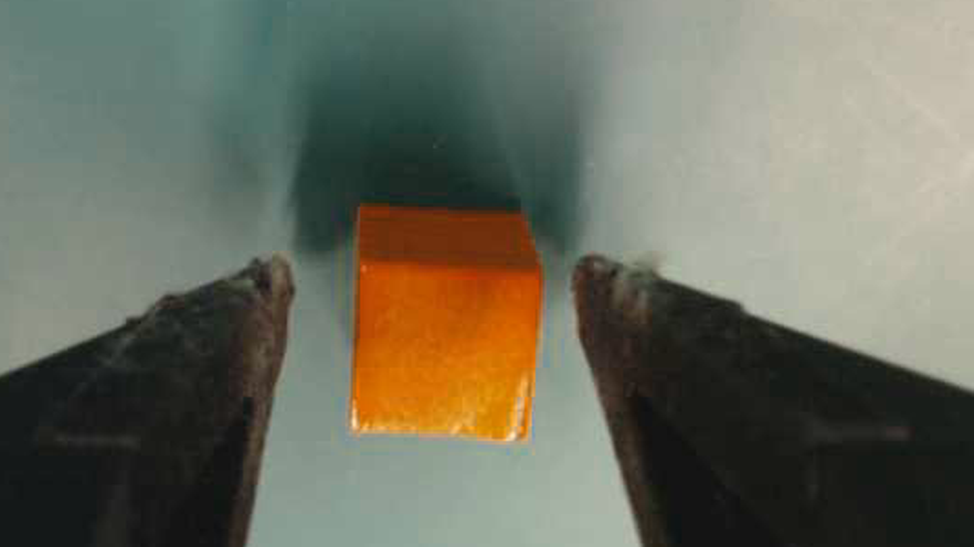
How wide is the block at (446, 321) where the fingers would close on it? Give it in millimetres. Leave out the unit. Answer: 25
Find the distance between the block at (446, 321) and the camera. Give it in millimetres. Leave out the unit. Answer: 156
